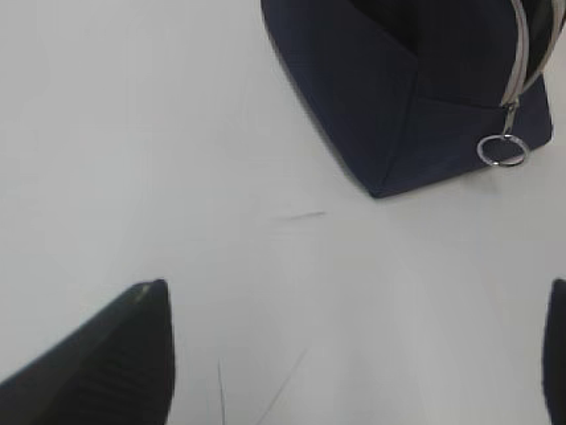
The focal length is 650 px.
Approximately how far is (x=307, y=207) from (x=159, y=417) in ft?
0.939

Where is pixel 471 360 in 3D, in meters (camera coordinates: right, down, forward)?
(0.097, 0.076, 0.338)

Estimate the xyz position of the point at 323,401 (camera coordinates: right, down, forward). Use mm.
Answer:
(21, 95, 338)

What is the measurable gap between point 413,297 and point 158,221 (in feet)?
0.528

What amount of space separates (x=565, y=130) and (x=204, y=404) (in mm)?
272

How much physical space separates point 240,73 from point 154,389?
1.231 ft

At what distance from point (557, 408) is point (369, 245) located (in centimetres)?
27.2

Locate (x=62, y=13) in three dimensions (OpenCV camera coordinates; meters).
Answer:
(-0.174, -0.158, 0.522)

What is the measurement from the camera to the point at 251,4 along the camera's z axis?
1.655ft

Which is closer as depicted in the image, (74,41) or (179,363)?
(179,363)

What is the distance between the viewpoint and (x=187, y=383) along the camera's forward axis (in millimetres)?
351

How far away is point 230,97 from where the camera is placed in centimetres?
45.4

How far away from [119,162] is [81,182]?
0.026 meters

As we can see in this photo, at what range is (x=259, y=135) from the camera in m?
0.434

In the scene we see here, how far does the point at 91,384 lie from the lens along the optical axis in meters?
0.090

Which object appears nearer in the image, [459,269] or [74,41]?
[459,269]

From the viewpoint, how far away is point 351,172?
40.9 cm

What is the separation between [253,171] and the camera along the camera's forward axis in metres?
0.419

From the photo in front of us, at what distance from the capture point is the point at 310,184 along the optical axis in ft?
1.338

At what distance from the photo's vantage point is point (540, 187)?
38.6 centimetres
